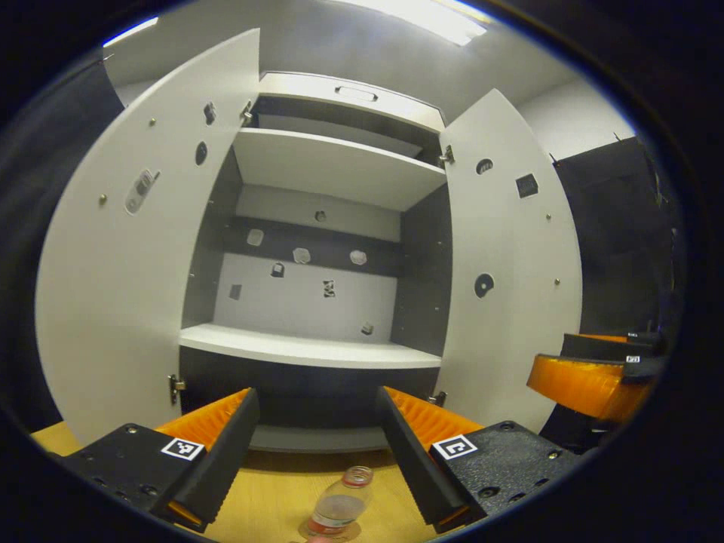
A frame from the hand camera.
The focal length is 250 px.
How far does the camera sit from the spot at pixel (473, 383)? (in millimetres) 336 millimetres
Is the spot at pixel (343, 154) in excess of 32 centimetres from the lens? Yes
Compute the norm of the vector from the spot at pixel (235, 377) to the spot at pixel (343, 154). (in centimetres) 68.4 centimetres
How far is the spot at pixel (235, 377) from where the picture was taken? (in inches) 20.6 inches
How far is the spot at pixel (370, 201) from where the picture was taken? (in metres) 0.687 metres
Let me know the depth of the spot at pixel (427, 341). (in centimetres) 51.0 centimetres
